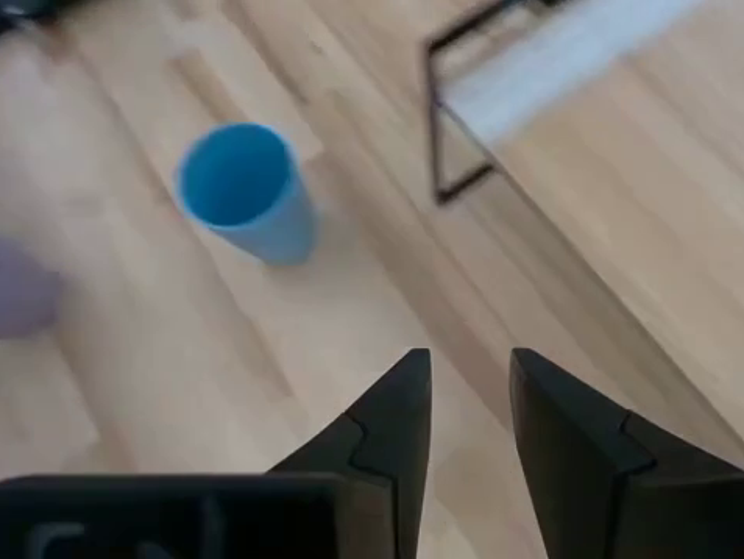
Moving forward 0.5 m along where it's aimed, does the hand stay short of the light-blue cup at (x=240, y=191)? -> Nope.
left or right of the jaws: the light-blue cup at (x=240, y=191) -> Left.
